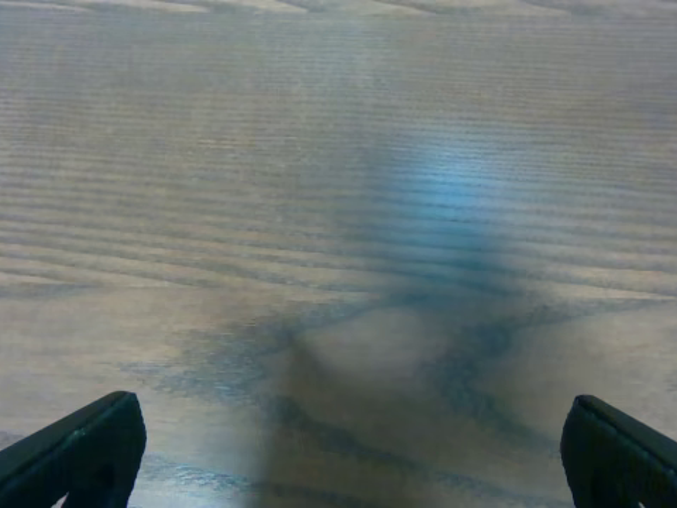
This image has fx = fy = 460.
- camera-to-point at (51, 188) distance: 23.0 cm
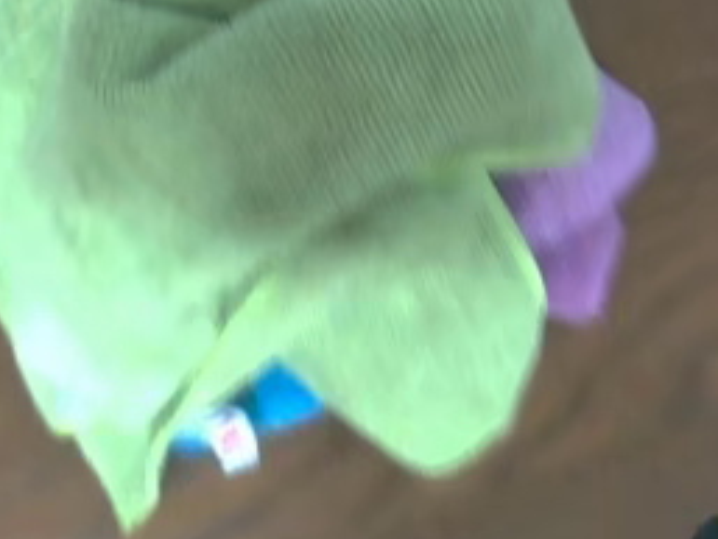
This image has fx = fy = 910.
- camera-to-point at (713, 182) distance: 35.0 cm
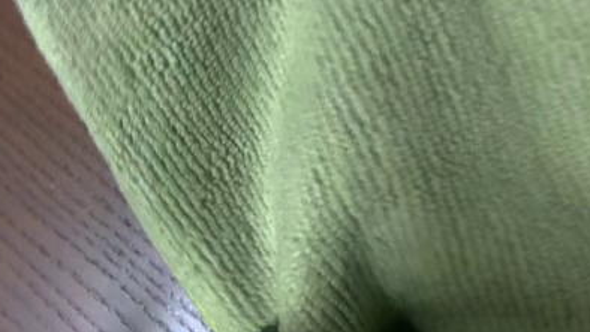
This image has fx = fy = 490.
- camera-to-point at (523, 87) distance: 8.6 cm
